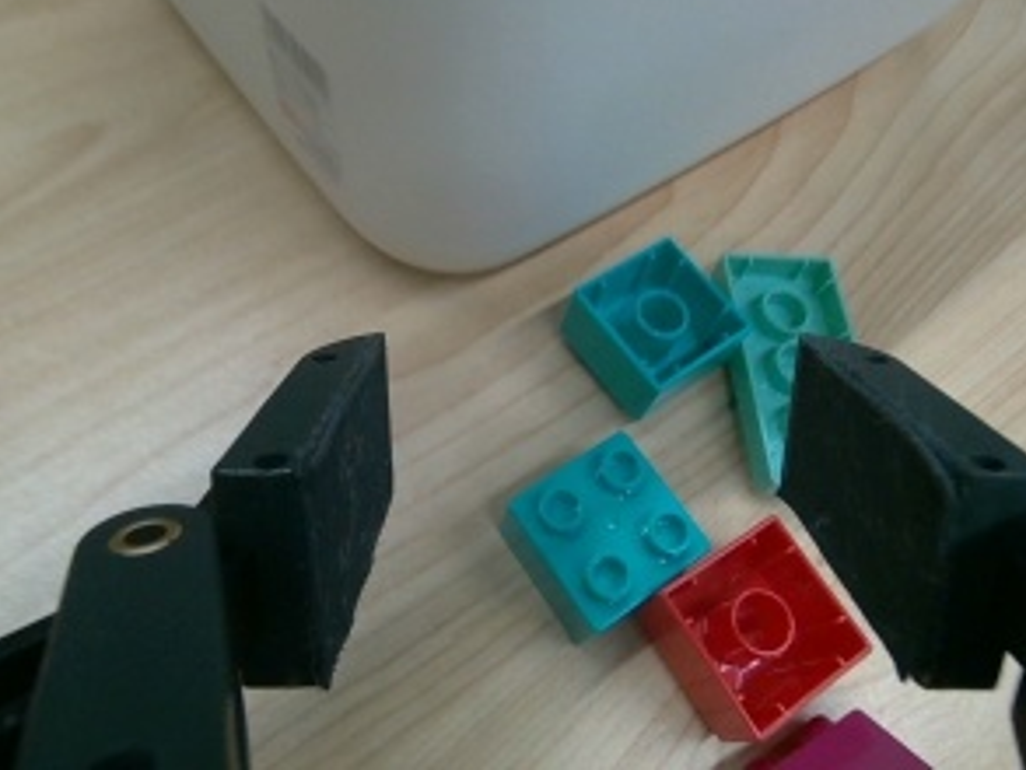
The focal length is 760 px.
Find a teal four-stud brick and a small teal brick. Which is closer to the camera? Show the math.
Teal four-stud brick: at (604, 537), depth ≈ 15.6 cm
Small teal brick: at (649, 327), depth ≈ 18.9 cm
Compare the depths: 15.6 < 18.9
Closer to the camera: teal four-stud brick
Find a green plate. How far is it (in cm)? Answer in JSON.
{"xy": [779, 351], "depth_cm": 19.1}
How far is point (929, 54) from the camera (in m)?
0.279
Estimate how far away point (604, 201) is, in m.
0.197
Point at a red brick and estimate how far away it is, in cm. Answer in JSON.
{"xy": [754, 621], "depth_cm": 15.5}
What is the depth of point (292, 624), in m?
0.073
